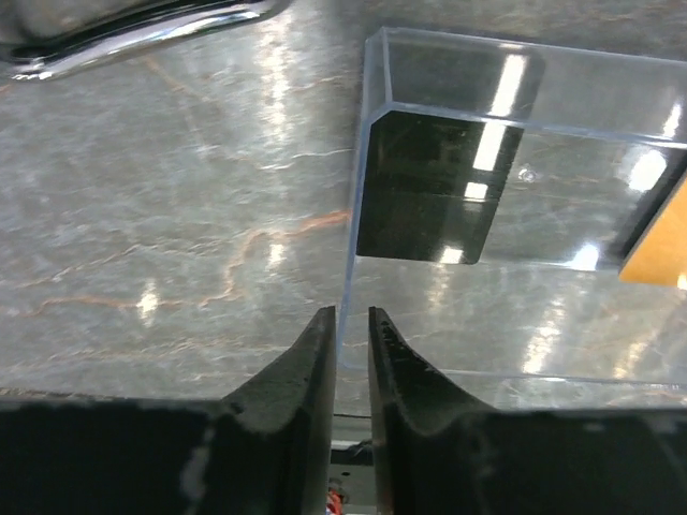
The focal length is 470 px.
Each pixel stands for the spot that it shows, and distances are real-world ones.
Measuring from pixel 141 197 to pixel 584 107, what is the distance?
17.1 cm

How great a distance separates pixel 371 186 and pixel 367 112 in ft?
0.102

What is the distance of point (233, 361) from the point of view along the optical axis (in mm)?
263

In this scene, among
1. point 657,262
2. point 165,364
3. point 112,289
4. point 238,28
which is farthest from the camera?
point 165,364

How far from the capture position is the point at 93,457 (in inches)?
1.23

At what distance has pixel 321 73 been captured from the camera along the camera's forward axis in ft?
0.508

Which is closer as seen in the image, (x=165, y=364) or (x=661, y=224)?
(x=661, y=224)

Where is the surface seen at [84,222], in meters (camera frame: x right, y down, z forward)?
(-0.110, -0.015, 0.201)

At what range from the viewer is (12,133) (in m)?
0.174

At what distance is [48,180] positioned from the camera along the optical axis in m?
0.187

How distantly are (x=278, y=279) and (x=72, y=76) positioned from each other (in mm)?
112

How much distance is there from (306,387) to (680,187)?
0.576 ft

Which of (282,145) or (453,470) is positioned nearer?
(453,470)

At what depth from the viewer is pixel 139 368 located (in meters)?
0.271

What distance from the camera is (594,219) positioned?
19.0 centimetres

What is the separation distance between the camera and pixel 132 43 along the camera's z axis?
0.464 ft

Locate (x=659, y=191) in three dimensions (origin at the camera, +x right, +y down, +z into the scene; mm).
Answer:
(126, -26, 180)

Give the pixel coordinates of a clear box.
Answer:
[561, 99]
